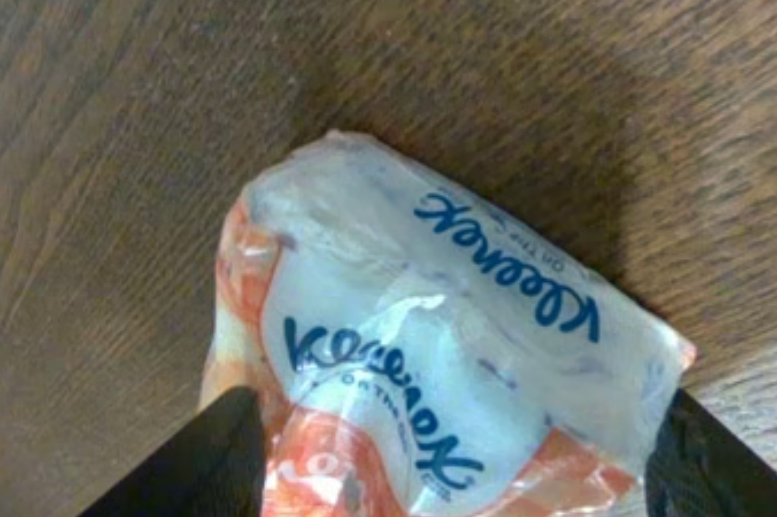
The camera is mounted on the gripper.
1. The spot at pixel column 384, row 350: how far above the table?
Its height is 23 millimeters.
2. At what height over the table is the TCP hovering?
The tips are 18 millimeters up.
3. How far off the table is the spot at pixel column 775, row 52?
It's 0 millimeters up.
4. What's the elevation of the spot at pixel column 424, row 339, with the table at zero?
It's 21 millimeters up.
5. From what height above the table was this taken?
The camera is at 71 millimeters.
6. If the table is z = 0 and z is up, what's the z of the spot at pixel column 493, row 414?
It's 23 millimeters up.
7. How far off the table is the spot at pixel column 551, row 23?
It's 0 millimeters up.
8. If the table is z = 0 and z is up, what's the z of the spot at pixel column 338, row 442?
It's 29 millimeters up.
